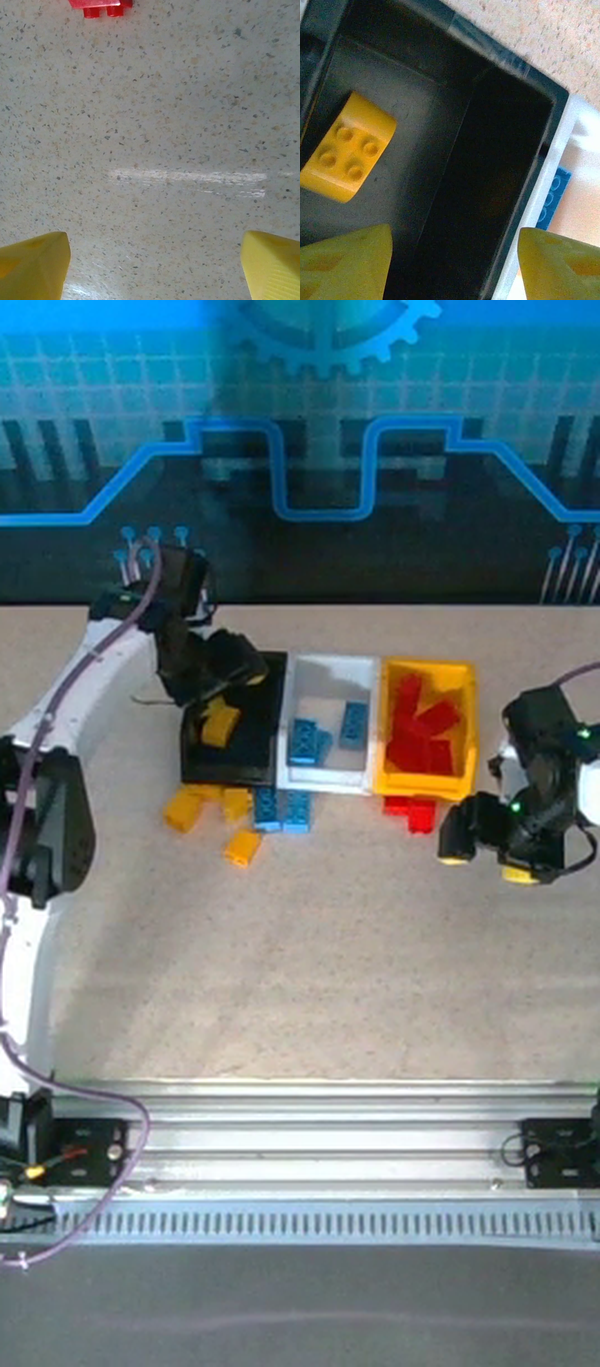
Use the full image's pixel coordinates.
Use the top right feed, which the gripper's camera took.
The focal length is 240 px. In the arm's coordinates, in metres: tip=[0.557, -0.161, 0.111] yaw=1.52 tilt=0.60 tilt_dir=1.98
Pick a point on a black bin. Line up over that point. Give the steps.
Black bin: pixel (495, 144)
Spot straight below the gripper: (387, 174)
Error right in the image ≈ 0.056 m
Error up in the image ≈ 0.024 m
Image right, in the arm's axes = (cos(yaw), sin(yaw)) = (cos(1.52), sin(1.52)) = (0.051, 0.999)
Image up, in the arm's axes = (-sin(yaw), cos(yaw)) = (-0.999, 0.051)
Move = error right × image right + error up × image up = 0.056 × (0.051, 0.999) + 0.024 × (-0.999, 0.051) = (-0.021, 0.057) m
Target = tip + move = (0.557, -0.161) + (-0.021, 0.057) = (0.536, -0.104) m
Distance to move = √((-0.021)² + 0.057²) = 0.061 m
Lined up already (within 0.02 m)? 0.061 ≥ 0.02, so no
